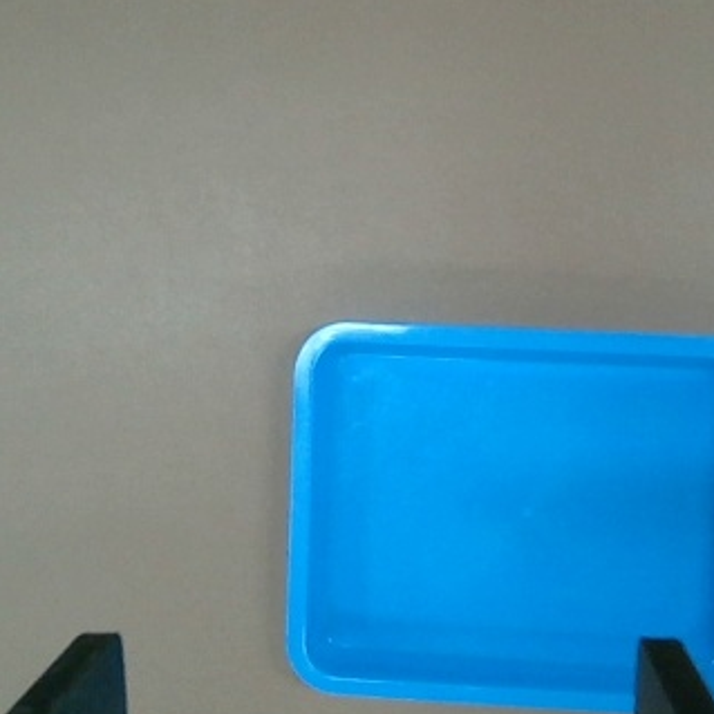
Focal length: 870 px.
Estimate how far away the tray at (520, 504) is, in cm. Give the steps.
Physical size ≈ 26.2 cm
Edge pixels: (527, 706), (540, 332)
Size in the image = √((540 − 527)² + (706 − 332)²) = 374 px
Distance from the camera = focal length × physical size ÷ size in the image = 870 × 26.2 ÷ 374 = 60.9 cm
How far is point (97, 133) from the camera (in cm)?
62.8
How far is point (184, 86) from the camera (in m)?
0.62
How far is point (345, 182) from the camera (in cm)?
62.2
